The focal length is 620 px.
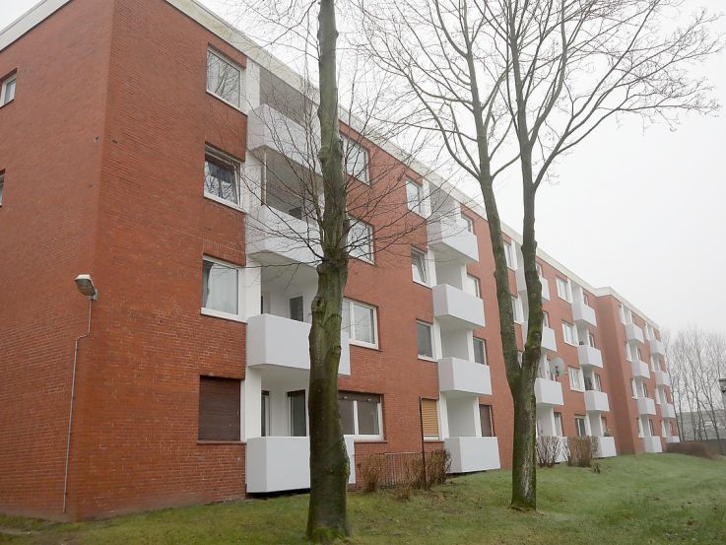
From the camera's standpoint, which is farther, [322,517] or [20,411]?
[20,411]

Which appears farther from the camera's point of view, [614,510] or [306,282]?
[306,282]

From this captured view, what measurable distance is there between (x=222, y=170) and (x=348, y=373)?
6.19m

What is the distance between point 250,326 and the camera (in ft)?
47.1

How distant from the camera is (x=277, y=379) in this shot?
15979 millimetres

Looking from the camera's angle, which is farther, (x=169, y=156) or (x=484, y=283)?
(x=484, y=283)

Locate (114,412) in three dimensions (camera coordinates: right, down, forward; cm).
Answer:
(-444, 251, 1118)

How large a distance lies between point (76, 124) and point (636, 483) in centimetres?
2062

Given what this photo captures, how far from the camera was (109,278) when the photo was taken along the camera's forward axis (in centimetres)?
1175

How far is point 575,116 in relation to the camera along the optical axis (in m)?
14.7

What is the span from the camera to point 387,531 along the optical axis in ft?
30.8

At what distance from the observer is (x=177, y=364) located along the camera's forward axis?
41.1ft

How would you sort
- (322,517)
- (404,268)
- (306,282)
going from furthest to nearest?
(404,268) → (306,282) → (322,517)

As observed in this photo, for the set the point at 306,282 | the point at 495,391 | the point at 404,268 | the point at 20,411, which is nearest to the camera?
the point at 20,411

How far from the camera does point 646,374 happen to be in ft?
157

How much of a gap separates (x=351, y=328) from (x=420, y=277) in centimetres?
549

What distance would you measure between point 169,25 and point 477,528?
12644 mm

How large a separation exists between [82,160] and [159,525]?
24.3 ft

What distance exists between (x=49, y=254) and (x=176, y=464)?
4.98m

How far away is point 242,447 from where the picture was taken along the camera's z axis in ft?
44.0

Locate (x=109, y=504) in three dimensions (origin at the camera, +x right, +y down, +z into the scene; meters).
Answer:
(-4.31, 3.95, 10.65)

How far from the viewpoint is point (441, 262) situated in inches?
993

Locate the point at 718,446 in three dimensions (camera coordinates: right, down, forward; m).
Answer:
(29.84, 14.63, 51.47)
